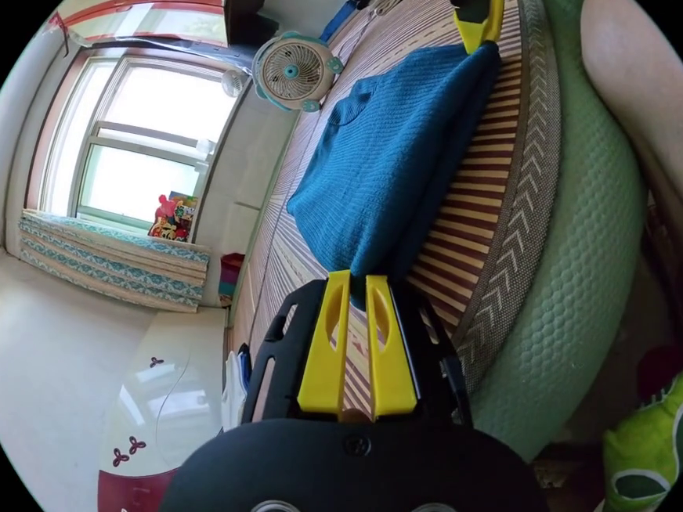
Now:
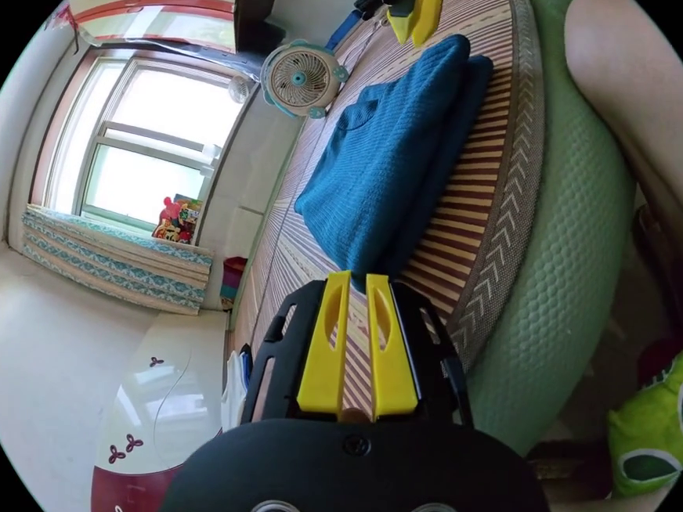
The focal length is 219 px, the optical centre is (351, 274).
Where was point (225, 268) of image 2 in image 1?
[223, 265]
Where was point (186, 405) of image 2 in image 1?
[188, 401]
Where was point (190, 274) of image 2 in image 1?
[187, 272]
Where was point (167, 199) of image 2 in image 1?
[162, 196]
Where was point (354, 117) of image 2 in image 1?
[346, 111]
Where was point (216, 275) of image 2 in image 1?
[214, 272]
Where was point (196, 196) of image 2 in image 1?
[191, 192]
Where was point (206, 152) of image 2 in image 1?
[200, 147]
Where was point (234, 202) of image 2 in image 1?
[230, 198]
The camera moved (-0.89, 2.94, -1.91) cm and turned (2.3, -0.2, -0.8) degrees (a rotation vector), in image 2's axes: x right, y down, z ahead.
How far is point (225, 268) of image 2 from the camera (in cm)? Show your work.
Match in image 1: (223, 265)
Lens distortion: too large to triangulate
Depth ≈ 211.4 cm
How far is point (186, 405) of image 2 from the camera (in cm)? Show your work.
Match in image 1: (188, 401)
Lens distortion: too large to triangulate
Depth ≈ 105.9 cm
